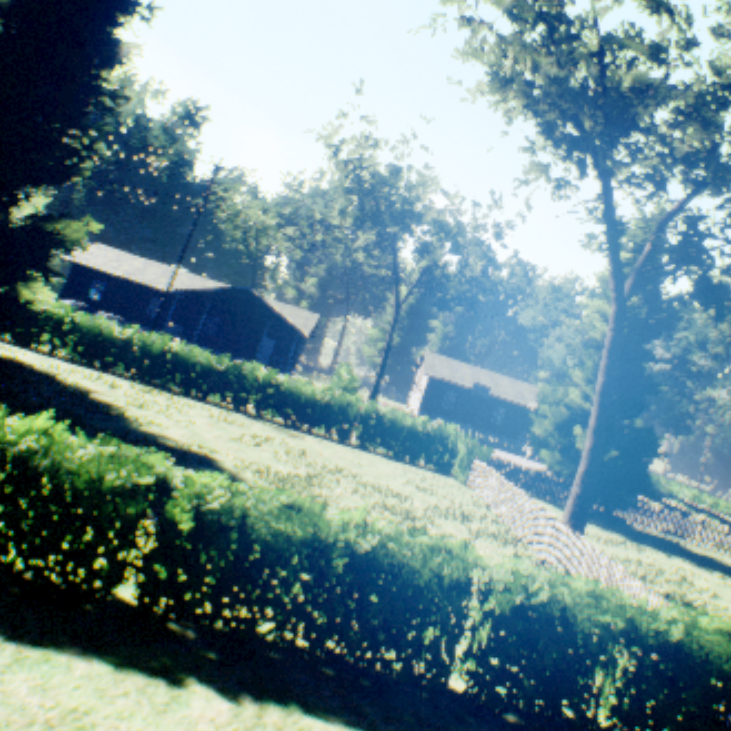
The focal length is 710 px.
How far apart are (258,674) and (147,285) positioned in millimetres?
57457

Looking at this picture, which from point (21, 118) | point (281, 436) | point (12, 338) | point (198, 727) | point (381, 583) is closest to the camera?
point (198, 727)

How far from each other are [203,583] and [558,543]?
1228 centimetres

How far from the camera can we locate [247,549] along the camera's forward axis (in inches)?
398

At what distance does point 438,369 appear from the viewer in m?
69.7

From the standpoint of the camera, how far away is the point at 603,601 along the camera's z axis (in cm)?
1056

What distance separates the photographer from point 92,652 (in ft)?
29.9

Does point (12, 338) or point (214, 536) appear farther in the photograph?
point (12, 338)

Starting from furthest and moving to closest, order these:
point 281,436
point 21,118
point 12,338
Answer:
point 12,338 → point 281,436 → point 21,118

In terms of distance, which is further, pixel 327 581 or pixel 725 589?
pixel 725 589

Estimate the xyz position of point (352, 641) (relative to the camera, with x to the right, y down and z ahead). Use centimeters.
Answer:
(-7, 351, 1030)

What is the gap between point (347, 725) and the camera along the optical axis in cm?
902

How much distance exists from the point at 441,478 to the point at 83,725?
25889 mm

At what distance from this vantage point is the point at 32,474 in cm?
996

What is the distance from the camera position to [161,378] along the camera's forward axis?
3529 cm

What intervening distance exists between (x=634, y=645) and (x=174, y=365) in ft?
92.1

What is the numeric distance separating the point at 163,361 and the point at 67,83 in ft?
44.0

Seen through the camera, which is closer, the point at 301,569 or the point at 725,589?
the point at 301,569

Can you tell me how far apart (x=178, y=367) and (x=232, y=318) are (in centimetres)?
3029

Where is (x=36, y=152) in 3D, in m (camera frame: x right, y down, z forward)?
(-11.83, -7.96, 26.99)

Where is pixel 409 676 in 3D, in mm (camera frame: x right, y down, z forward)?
(670, 3882, 10018)

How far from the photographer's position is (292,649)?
10.6 metres

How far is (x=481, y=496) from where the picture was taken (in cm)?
2966
